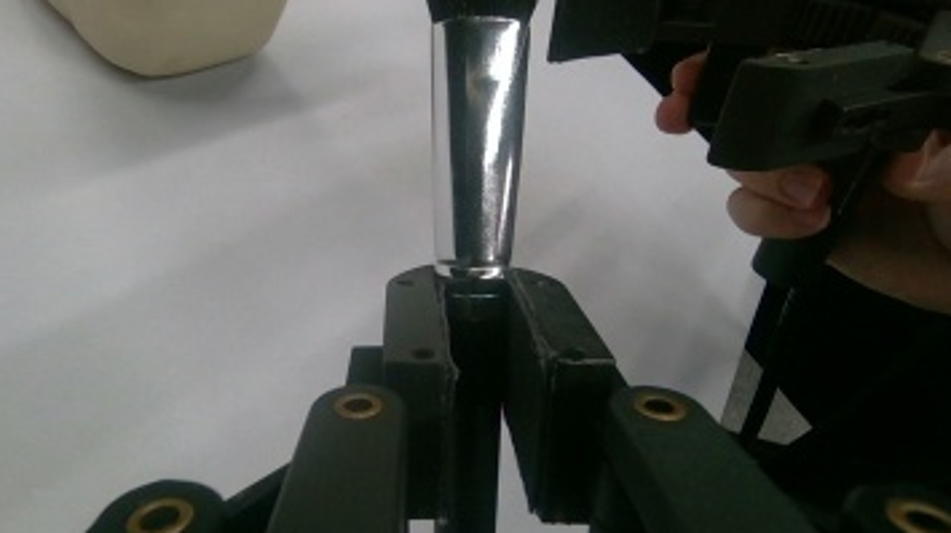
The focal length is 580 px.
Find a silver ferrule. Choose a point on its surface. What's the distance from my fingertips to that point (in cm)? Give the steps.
Where the fingertips would meet: pixel (464, 323), depth ≈ 11.2 cm
Silver ferrule: pixel (478, 41), depth ≈ 7.8 cm
Forward = object depth - fingertip depth = 7.8 - 11.2 = -3.4 cm
Right of the fingertips ≈ -0.1 cm
Down from the fingertips ≈ -3.9 cm
Distance = sqrt(forward^2 + right^2 + down^2) = sqrt((-3.4)^2 + (-0.1)^2 + (-3.9)^2) = 5.2 cm
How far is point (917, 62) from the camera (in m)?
0.126
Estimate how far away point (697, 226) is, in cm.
38.9
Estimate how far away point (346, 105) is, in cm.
27.4
